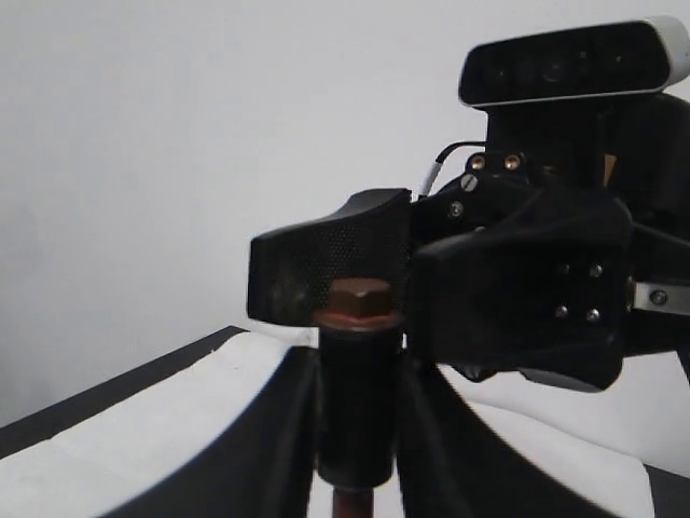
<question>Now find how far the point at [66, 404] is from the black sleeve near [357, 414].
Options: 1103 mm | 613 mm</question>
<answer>613 mm</answer>
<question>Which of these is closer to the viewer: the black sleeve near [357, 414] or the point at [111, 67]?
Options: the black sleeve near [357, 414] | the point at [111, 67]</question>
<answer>the black sleeve near [357, 414]</answer>
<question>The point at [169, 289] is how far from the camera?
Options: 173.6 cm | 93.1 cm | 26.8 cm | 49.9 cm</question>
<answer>93.1 cm</answer>
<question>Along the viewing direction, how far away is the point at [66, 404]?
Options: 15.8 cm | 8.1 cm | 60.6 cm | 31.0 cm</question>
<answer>60.6 cm</answer>
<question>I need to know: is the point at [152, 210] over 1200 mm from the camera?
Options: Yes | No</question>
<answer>No</answer>
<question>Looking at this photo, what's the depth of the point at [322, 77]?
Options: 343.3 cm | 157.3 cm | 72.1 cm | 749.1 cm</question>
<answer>72.1 cm</answer>
